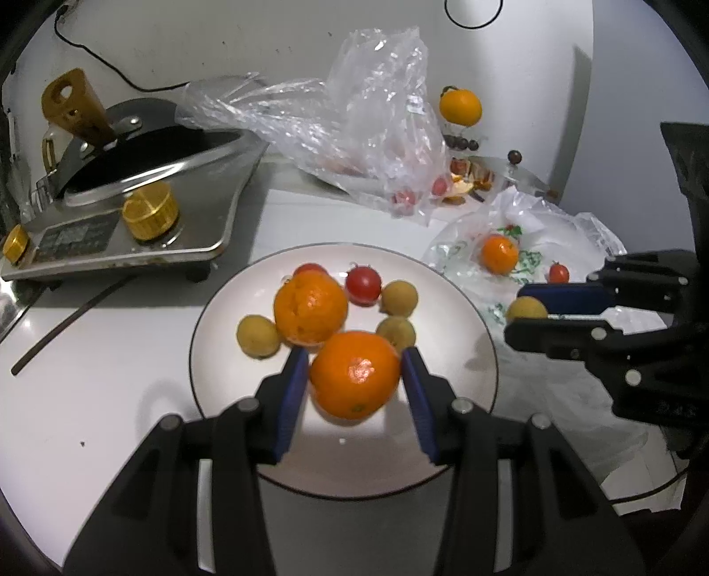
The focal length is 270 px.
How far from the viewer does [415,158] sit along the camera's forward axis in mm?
316

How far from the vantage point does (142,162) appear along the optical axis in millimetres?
203

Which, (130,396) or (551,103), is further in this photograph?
(551,103)

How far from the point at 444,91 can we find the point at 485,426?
65.0 centimetres

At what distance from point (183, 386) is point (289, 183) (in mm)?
348

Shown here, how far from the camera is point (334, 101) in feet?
0.83

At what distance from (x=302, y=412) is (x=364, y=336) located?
0.184ft

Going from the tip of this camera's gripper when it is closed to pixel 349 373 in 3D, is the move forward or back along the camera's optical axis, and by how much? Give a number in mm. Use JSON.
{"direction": "back", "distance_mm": 25}

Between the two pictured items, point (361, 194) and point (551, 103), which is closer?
point (361, 194)

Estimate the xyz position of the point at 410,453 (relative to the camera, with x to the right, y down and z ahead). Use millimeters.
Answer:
(28, 83, 114)

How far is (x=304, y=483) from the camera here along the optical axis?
3.41 inches

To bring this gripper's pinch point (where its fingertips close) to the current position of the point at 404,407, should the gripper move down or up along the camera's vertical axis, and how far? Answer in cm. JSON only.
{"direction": "down", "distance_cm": 3.3}

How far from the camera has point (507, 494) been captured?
3.86 inches

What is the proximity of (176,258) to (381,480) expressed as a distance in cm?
16.5

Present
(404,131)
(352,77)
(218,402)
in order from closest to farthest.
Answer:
(218,402) → (352,77) → (404,131)

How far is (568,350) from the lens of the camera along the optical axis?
0.09 meters

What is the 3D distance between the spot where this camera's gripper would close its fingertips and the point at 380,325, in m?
0.03

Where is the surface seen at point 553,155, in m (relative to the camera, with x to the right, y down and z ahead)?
(0.722, -0.470, 0.696)

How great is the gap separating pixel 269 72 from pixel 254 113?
25.5 centimetres

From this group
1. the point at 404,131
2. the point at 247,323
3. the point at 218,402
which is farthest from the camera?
the point at 404,131

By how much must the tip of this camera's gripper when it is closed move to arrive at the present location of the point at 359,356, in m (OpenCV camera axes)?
(0.003, -0.006, -0.020)

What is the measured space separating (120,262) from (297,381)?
0.15 m

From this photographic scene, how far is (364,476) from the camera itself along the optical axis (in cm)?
9.7

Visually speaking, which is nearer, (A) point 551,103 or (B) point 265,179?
(B) point 265,179

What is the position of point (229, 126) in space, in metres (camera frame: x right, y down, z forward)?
(-0.161, -0.210, 0.284)

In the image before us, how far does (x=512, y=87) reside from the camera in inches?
20.56

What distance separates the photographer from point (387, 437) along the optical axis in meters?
0.12
